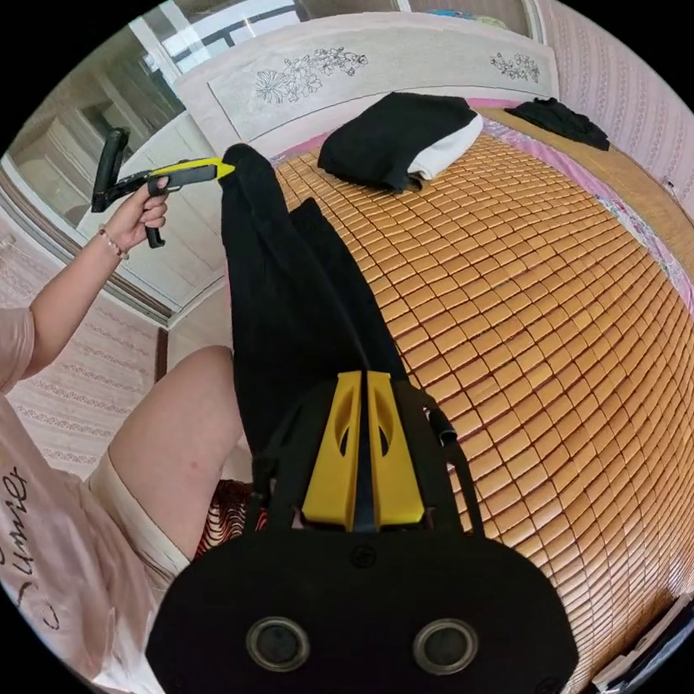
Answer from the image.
Find a bamboo mat and give the pixel.

x=546, y=299

What's the z-distance of the spot at x=327, y=210 from the camera (cm)?

43.1 centimeters

Checking: how far is the spot at x=571, y=420 from my camera right now (cm)?

18.0 centimeters

